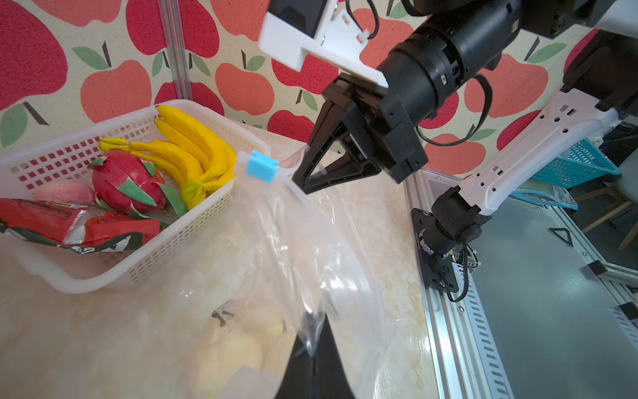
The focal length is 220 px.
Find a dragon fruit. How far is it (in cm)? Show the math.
Position in the image: (127, 178)
Edges: (121, 150), (135, 214)
Size in pixels = sqrt((135 - 121)^2 + (214 - 150)^2) = 66 px
Physical size ≈ 10.8 cm
Distance from the camera = focal length * physical size / size in pixels = 220 * 10.8 / 66 = 36.0 cm
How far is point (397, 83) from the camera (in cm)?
15.8
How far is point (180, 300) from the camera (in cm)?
34.0
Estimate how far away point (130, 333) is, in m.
0.301
